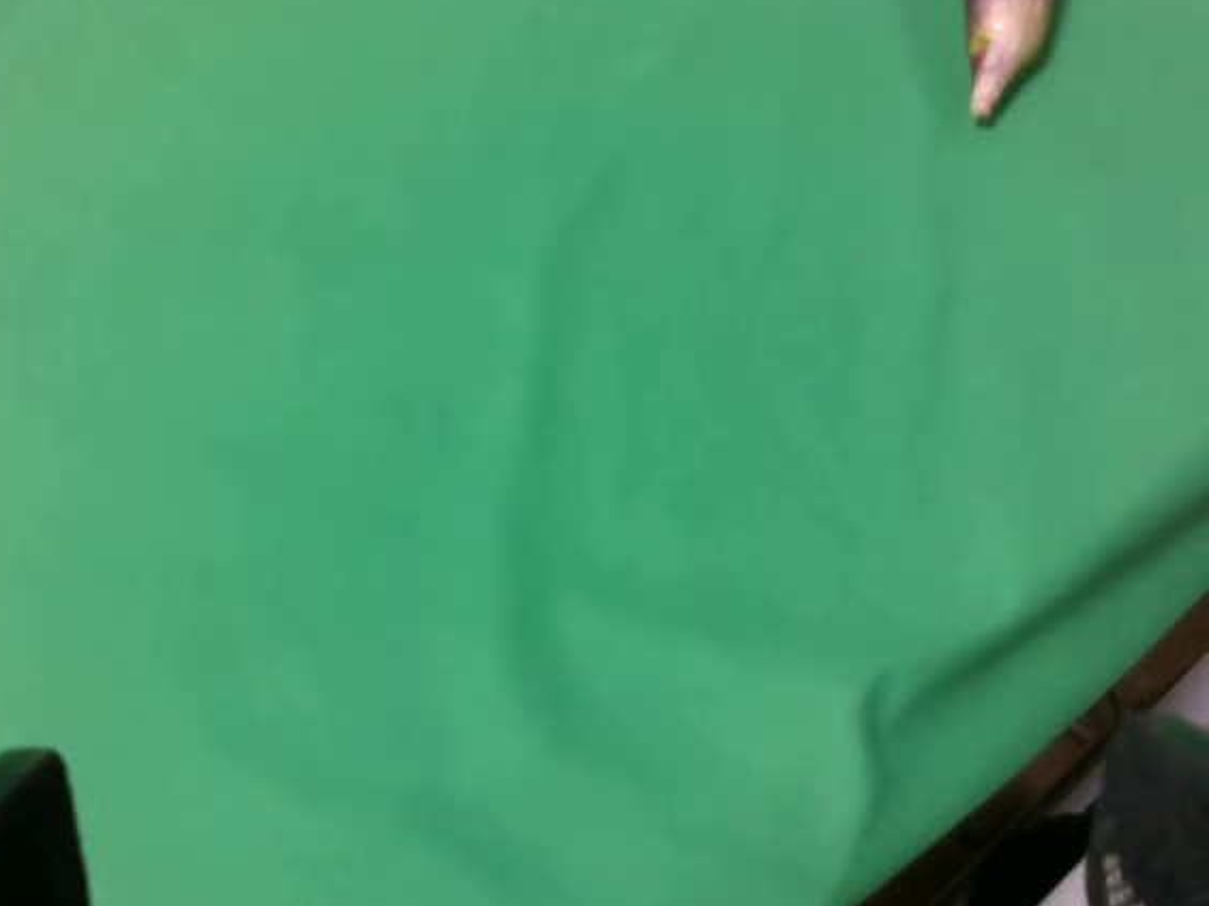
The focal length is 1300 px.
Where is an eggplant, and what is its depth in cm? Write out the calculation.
Location: (1006, 41)
Edges: (969, 55), (1040, 55)
Span in pixels = 1040 - 969 = 71 px
Real span ≈ 2.4 cm
Depth = focal length · real span / span in pixels = 1300 · 2.4 / 71 = 43.9 cm
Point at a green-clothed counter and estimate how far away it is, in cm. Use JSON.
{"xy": [376, 418], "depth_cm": 40.8}
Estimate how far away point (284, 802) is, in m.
0.358
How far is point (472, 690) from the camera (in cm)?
37.1
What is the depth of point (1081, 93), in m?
0.434
